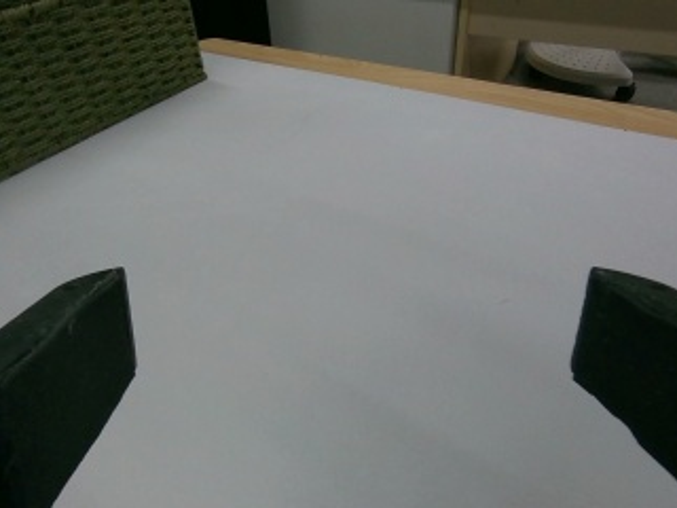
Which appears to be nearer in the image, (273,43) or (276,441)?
(276,441)

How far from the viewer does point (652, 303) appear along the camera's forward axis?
7.8cm

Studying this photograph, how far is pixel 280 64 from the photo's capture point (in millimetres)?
580

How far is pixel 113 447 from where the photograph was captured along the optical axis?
201 millimetres

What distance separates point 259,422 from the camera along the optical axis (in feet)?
0.681

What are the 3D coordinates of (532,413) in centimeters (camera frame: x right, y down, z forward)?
(8.4, 6.9, 20.4)

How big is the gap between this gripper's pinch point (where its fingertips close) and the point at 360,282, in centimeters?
15.8

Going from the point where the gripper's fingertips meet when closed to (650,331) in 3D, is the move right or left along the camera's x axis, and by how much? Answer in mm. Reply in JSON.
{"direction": "right", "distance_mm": 49}

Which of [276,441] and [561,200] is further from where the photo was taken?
[561,200]

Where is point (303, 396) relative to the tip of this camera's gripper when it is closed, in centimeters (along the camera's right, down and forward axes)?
(-1.8, 6.1, 10.3)

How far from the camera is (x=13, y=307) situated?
271 mm

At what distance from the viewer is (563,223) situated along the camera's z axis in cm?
29.7

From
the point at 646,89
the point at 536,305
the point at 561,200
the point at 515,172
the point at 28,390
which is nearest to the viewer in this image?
the point at 28,390

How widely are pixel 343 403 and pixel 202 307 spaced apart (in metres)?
0.102

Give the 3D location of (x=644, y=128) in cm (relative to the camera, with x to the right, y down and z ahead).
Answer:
(26.2, -10.8, 41.0)

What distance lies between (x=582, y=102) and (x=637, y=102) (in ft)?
4.841

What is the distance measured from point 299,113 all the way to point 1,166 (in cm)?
26.9

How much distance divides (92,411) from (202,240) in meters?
0.241

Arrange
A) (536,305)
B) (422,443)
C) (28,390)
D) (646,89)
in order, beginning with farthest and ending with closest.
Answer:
(646,89) → (536,305) → (422,443) → (28,390)

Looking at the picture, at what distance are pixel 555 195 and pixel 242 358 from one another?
0.233 metres

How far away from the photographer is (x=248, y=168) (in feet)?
1.226

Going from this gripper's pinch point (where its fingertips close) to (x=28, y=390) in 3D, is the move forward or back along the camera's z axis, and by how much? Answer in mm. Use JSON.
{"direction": "back", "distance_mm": 52}

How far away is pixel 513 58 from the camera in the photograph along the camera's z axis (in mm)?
1869

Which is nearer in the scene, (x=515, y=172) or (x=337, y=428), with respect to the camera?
(x=337, y=428)

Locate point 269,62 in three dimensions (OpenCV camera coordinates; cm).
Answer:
(-8.9, -24.6, 58.5)

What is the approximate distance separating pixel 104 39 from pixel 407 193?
0.322m

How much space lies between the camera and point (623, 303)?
0.268 feet
